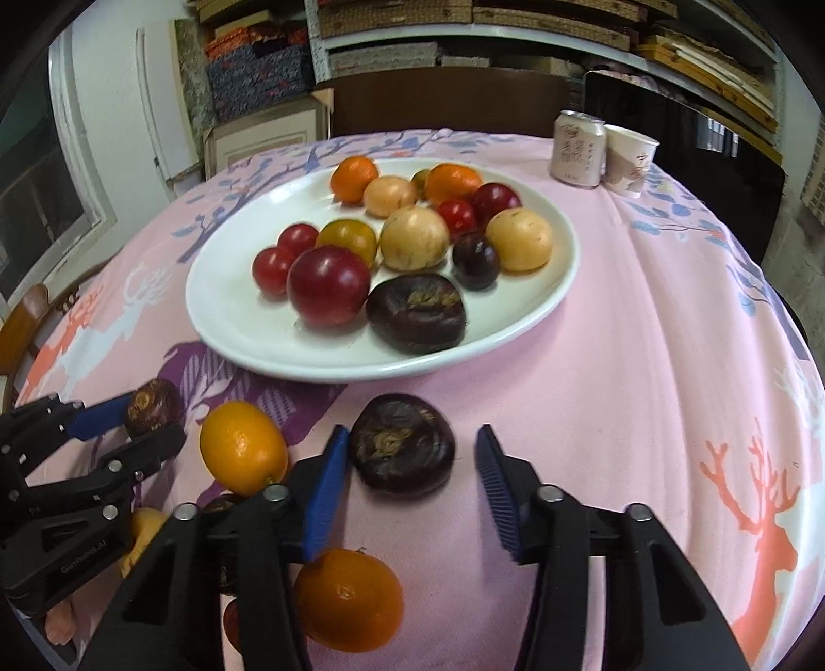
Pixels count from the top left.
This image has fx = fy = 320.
To fit around the dark brown fruit near (402, 443), the fingers should spread 3.8 centimetres.
The distance of the paper cup near (631, 150) from the dark brown fruit near (402, 443) is about 39.2 centimetres.
